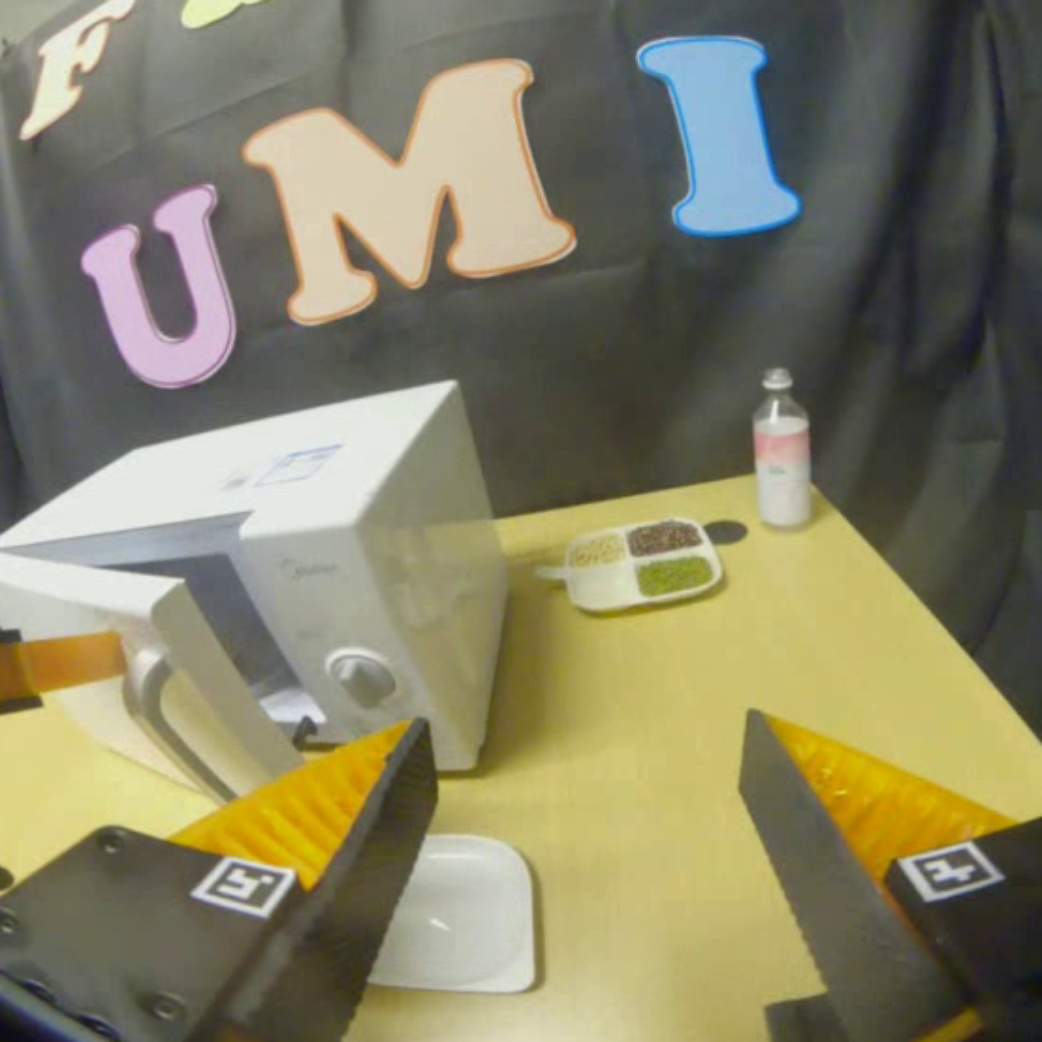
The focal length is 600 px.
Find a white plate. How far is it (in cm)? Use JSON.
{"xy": [459, 911], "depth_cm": 28.2}
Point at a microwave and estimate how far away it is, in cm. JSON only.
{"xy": [313, 538], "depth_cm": 30.7}
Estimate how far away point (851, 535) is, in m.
0.606
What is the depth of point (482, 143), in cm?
59.3
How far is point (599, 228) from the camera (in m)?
0.650
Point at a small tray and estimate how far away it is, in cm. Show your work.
Pixel: (636, 567)
Opposite edges: (564, 581), (717, 551)
Size in pixels = sqrt((717 - 564)**2 + (581 - 551)**2) = 156 px
Physical size ~ 16.8 cm
Depth = focal length * physical size / size in pixels = 600 * 16.8 / 156 = 64.6 cm
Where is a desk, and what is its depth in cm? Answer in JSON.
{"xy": [670, 672], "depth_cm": 48.1}
